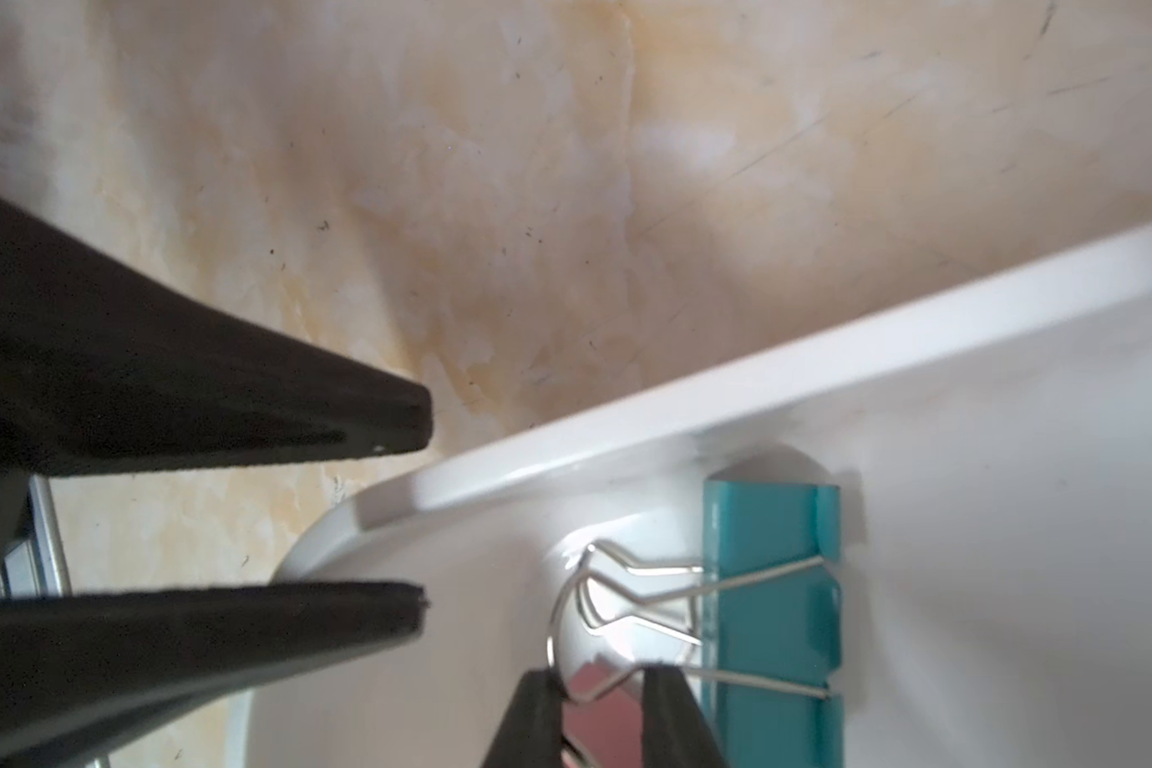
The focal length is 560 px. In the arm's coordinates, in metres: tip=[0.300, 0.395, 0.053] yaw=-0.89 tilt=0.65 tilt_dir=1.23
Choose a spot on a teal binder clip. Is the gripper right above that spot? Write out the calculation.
Teal binder clip: pixel (761, 616)
Where the gripper would land: (661, 640)
Offset right in the image ≈ 0.024 m
Offset up in the image ≈ 0.012 m
Image right, in the arm's axes = (cos(yaw), sin(yaw)) = (cos(-0.89), sin(-0.89)) = (0.629, -0.777)
Image up, in the arm's axes = (-sin(yaw), cos(yaw)) = (0.777, 0.629)
Move = offset right * image right + offset up * image up = 0.024 * (0.629, -0.777) + 0.012 * (0.777, 0.629) = (0.024, -0.011) m
New position = tip + move = (0.300, 0.395) + (0.024, -0.011) = (0.324, 0.384) m
Length of the move = sqrt(0.024^2 + (-0.011)^2) = 0.026 m
Lined up (within 0.02 m)? 0.026 >= 0.02, so no
